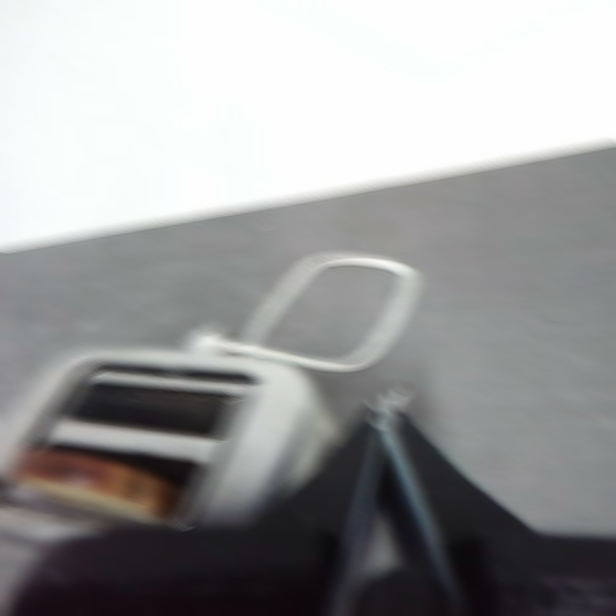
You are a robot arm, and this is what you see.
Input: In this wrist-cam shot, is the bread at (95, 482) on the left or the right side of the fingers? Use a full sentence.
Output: To bring the tool in line with the bread at (95, 482), nudge it left.
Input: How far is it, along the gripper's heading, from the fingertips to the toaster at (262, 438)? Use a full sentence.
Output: In the gripper's forward direction, the gap from the tips to the toaster at (262, 438) measures 206 mm.
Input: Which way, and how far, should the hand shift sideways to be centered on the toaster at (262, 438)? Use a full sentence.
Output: The left/right displacement of the toaster at (262, 438) relative to the tool tip is 85 mm to the left.
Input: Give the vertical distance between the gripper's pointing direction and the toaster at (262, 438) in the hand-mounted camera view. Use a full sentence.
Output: Looking through the wrist camera, the vertical separation between the gripper's forward line and the toaster at (262, 438) is 145 mm down.
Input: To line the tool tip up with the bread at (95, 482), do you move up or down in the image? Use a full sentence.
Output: For the jaws to point directly at the bread at (95, 482), the camera frame direction is down.
